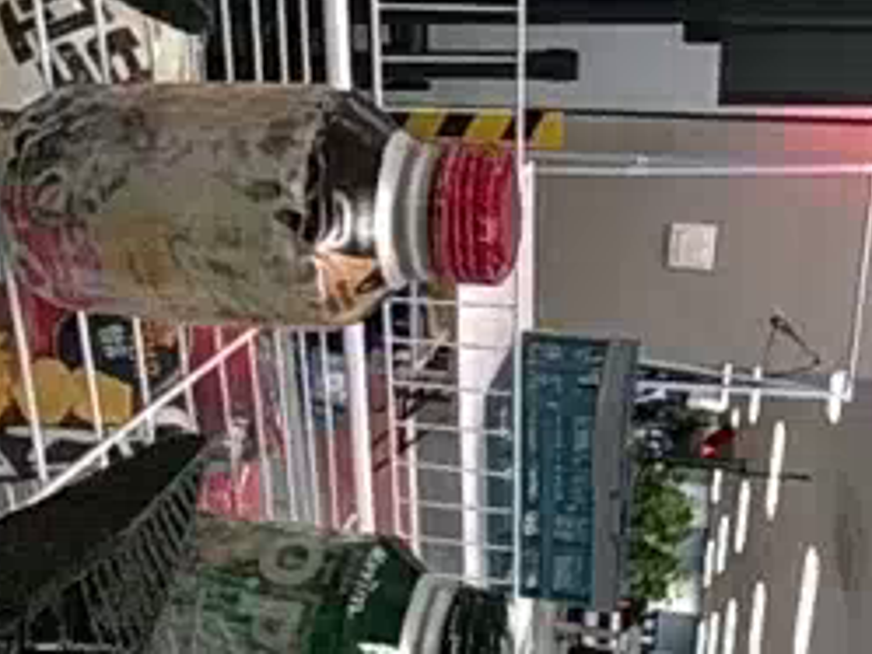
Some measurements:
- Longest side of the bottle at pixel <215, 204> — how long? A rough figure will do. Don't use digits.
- thirteen centimetres
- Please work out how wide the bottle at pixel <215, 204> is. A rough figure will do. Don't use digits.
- six centimetres
